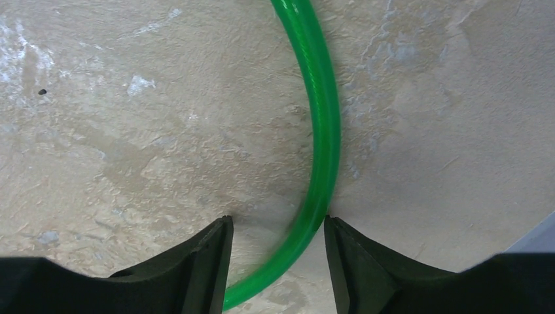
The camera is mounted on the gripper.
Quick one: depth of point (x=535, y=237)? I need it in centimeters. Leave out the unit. 16.6
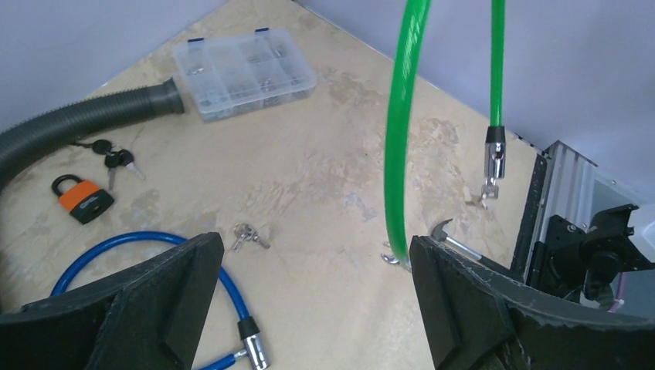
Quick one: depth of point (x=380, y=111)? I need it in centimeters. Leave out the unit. 63.2
